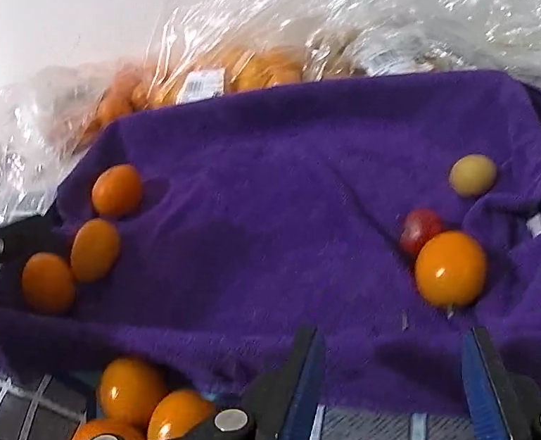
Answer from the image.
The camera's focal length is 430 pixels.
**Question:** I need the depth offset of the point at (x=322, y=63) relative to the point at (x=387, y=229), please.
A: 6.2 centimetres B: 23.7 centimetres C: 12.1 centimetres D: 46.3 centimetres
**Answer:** C: 12.1 centimetres

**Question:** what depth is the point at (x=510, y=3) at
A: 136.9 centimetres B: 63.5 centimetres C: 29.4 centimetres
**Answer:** C: 29.4 centimetres

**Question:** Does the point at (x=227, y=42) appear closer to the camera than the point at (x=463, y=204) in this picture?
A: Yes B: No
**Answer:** B: No

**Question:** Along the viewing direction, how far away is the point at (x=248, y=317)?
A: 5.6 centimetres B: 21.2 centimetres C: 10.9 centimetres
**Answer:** B: 21.2 centimetres

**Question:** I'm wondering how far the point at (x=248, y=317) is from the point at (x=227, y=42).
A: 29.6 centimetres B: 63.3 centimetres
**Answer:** A: 29.6 centimetres

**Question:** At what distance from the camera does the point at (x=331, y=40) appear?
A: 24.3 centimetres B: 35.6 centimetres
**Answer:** B: 35.6 centimetres

